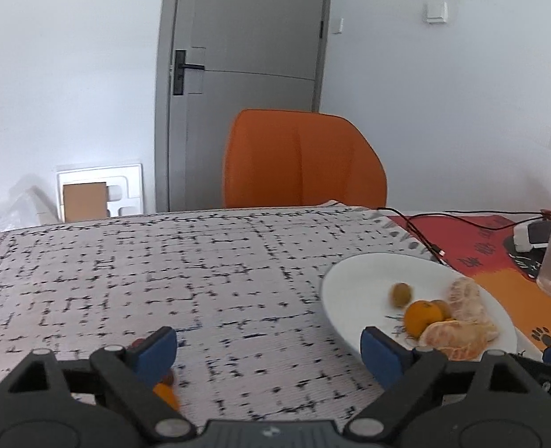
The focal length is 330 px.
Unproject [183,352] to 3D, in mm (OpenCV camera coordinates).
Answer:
(-77, 107, 254)

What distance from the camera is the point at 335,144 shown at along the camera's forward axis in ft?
2.944

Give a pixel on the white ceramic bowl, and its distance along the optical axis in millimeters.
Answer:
(345,280), 328 millimeters

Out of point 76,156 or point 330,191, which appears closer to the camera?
point 330,191

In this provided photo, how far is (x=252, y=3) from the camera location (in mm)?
1450

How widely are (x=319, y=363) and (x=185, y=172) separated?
1.579 metres

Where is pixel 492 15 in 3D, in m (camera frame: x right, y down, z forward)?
(0.670, -0.669, 0.703)

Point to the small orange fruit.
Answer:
(165,394)

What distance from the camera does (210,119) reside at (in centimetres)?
163.7

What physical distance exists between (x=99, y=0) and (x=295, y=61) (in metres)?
1.102

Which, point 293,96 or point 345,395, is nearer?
point 345,395

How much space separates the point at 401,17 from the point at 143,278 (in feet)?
4.451

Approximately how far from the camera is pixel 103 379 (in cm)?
7.2

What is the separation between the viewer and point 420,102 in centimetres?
108.4

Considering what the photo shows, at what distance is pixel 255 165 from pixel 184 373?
588mm

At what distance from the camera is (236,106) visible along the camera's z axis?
165.6cm

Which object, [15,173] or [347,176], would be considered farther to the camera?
[15,173]

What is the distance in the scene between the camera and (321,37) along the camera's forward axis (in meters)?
1.647

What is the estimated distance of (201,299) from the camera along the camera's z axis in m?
0.316
